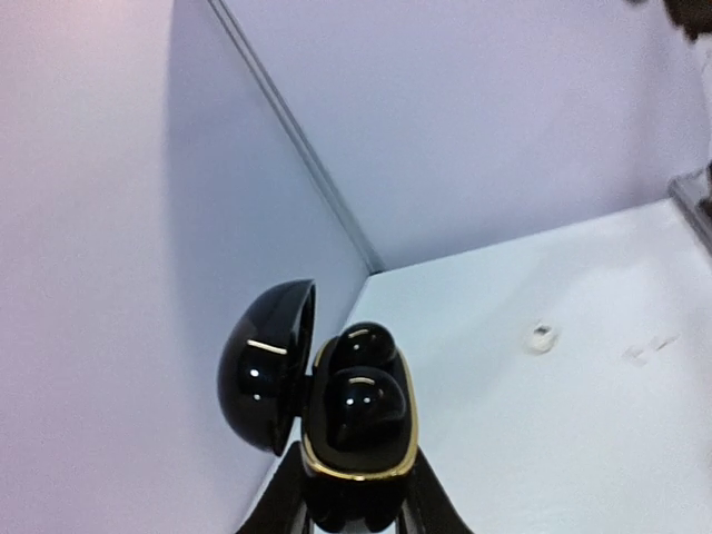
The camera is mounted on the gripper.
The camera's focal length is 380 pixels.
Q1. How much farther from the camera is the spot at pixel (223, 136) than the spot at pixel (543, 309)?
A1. 104 millimeters.

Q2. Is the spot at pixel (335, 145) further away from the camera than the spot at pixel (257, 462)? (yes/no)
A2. Yes.

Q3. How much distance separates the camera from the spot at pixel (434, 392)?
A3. 523 millimeters.

